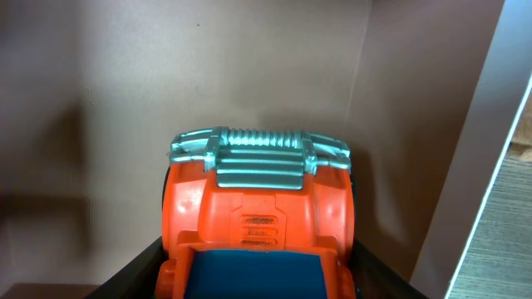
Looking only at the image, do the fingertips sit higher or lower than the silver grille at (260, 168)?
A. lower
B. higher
A.
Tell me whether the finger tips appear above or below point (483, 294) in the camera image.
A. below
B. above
B.
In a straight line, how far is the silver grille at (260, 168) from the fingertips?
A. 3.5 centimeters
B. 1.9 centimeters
A.
